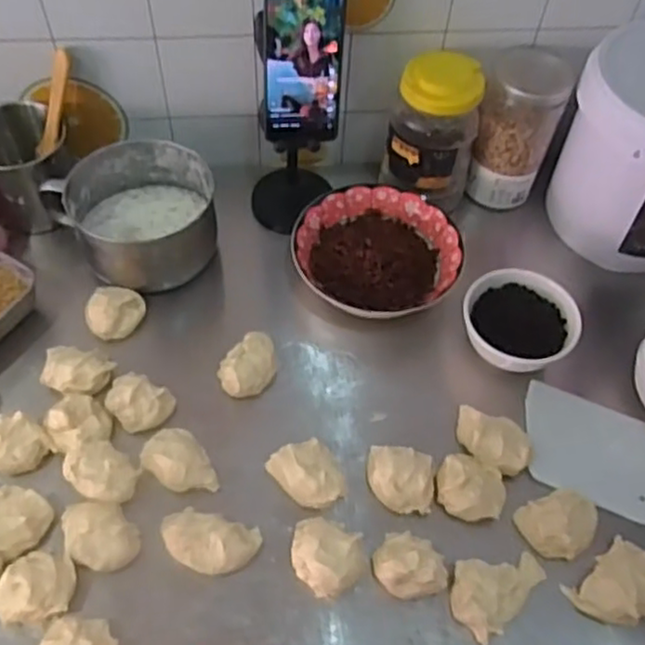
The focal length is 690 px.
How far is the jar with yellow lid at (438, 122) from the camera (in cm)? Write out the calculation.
Edges: (462, 53), (429, 201)
Actual size ≈ 16.6 cm
Size in pixels = √((462 − 429)² + (201 − 53)²) = 152 px
Distance from the camera = focal length × actual size ÷ size in pixels = 690 × 16.6 ÷ 152 = 75.4 cm
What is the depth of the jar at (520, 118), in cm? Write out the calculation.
Edges: (543, 49), (478, 204)
Actual size ≈ 18.9 cm
Size in pixels = √((543 − 478)² + (204 − 49)²) = 168 px
Distance from the camera = focal length × actual size ÷ size in pixels = 690 × 18.9 ÷ 168 = 77.6 cm
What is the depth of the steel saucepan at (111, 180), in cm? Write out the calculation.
Edges: (39, 190), (214, 190)
Actual size ≈ 18.4 cm
Size in pixels = 214 − 39 = 175 px
Distance from the camera = focal length × actual size ÷ size in pixels = 690 × 18.4 ÷ 175 = 72.5 cm
